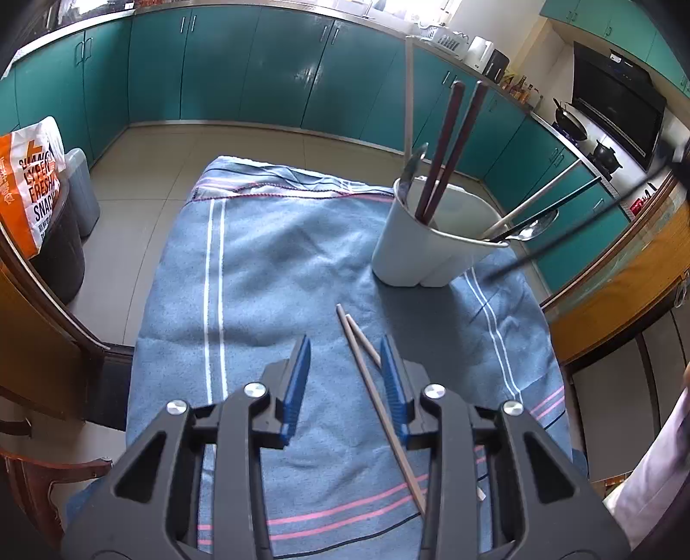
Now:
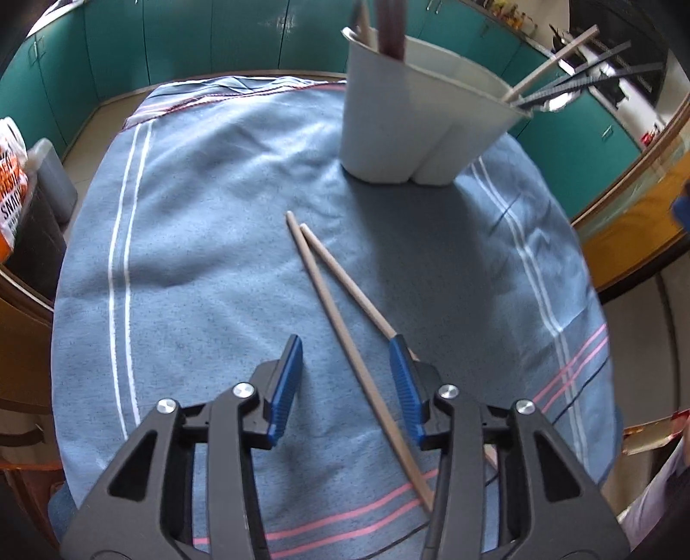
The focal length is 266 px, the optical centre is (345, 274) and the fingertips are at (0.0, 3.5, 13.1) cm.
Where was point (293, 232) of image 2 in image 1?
[341, 319]
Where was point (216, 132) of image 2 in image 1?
[284, 230]
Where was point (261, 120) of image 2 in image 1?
[316, 225]
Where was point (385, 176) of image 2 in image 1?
[402, 282]
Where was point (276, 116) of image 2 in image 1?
[327, 223]
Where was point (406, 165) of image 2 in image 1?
[417, 276]
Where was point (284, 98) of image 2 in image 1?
[332, 205]
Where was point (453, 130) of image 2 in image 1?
[451, 259]
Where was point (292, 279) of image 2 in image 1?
[340, 351]
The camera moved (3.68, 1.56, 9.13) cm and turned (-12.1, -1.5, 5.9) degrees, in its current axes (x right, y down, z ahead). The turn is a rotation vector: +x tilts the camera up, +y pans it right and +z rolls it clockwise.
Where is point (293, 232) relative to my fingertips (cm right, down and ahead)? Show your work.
In image 1: (341, 319)
Lens distortion: small
Corrected for the turn = (341, 319) rotated by (12.1, 1.5, -5.9) degrees = (350, 262)
Shift in x = 350 - 293 = 57 px
Pixels from centre = 350 - 345 = 5 px
Depth = (focal length * move right - pixels from centre * move ahead) / shift = (266 * 3.68 - 5 * 9.13) / 57 = (978.88 - 45.65) / 57 = 933.23 / 57 = 16.4 cm
Right of the camera = (x - centre x) * depth / focal length = (293 - 345) * 16.4 / 266 = -3.2 cm
Down from the camera = (y - centre y) * depth / focal length = (232 - 274) * 16.4 / 266 = -2.6 cm
Offset = (right, down, depth) - fingertips = (-3.2, -2.6, 16.4) - (0.0, 3.5, 13.1) = (-3.2, -6.1, 3.3) cm
Is that point where the fingertips would close? no
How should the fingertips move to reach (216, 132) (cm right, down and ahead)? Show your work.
In image 1: (284, 230)
Lens distortion: too large to triangulate
Depth by eye ≈ 17.2 cm
Right of the camera ≈ -10.3 cm
Down from the camera ≈ -11.4 cm
Offset = (right, down, depth) - fingertips = (-10.3, -11.4, 17.2) - (0.0, 3.5, 13.1) = (-10.3, -14.9, 4.1) cm
Is that point where the fingertips would close? no
